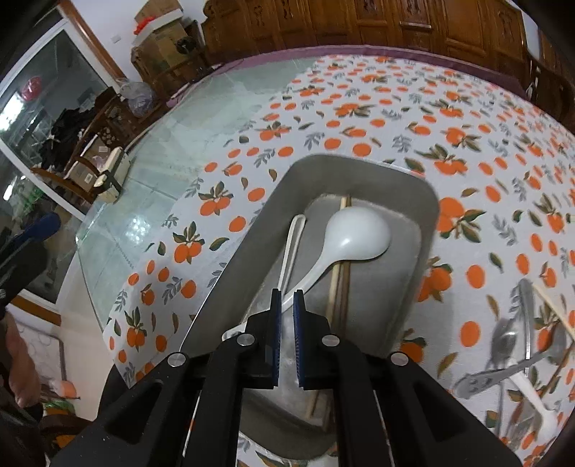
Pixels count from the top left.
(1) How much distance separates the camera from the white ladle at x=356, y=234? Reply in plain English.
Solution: Roughly 0.163 meters.
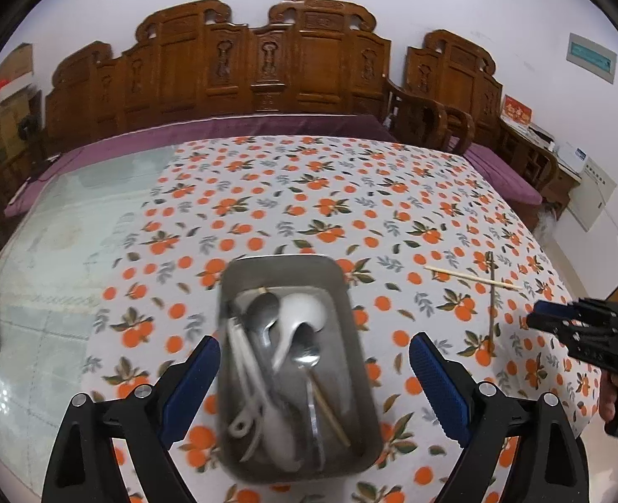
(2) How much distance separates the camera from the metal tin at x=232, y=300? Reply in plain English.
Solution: Roughly 0.270 meters.
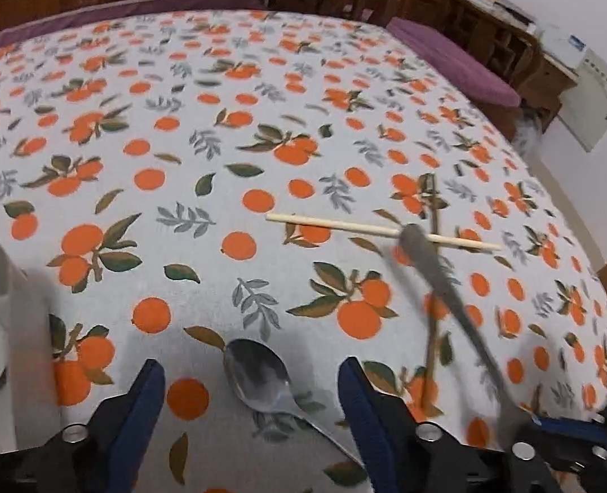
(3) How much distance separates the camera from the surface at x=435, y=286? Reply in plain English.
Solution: Roughly 0.230 meters.
